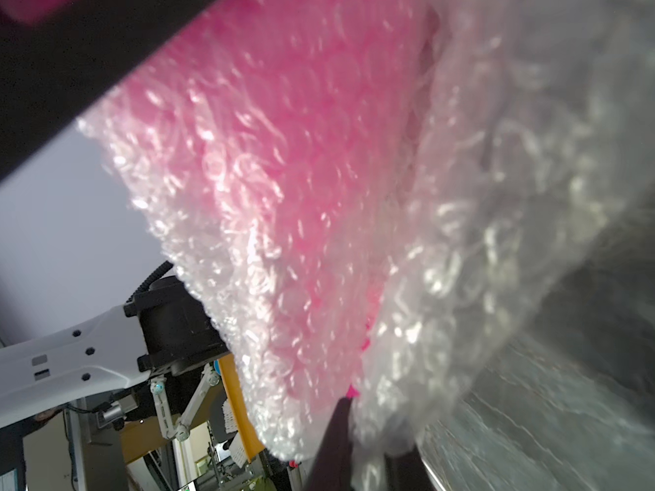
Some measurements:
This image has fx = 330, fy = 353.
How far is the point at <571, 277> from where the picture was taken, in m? Its depth is about 0.080 m.
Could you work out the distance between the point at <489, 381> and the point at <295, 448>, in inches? About 2.9 in.
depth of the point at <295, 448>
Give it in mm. It's roughly 113 mm from the lens.
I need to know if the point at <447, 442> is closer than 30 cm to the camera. Yes.
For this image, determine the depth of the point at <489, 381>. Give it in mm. Roughly 121 mm from the viewpoint.
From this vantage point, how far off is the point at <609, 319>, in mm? The depth is 75 mm.
